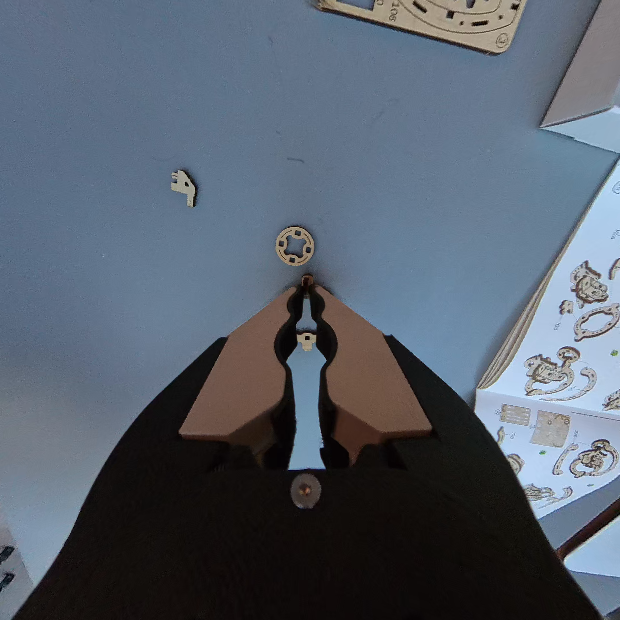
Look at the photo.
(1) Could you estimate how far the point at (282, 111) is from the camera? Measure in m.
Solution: 0.123 meters
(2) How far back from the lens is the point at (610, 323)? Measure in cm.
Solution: 16.5 centimeters
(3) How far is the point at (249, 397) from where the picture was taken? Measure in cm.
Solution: 7.3 centimeters
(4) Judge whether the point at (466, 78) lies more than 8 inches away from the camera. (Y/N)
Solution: N
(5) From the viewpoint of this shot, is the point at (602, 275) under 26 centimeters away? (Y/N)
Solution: Y
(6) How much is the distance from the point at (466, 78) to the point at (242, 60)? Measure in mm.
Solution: 102 millimeters
